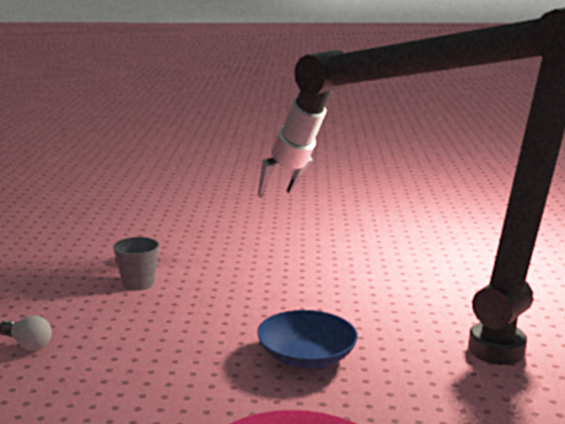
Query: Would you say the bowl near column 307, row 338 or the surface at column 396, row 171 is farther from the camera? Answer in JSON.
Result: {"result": "surface at column 396, row 171"}
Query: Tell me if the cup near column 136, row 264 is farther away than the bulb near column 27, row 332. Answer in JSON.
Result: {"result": true}
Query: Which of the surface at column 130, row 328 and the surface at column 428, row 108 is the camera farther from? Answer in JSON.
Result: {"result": "surface at column 428, row 108"}
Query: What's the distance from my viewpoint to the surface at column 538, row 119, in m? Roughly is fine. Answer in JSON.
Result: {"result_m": 1.1}
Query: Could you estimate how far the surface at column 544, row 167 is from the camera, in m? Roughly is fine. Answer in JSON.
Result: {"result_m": 1.1}
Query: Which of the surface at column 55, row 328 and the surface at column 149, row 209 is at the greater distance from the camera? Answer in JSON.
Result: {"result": "surface at column 149, row 209"}
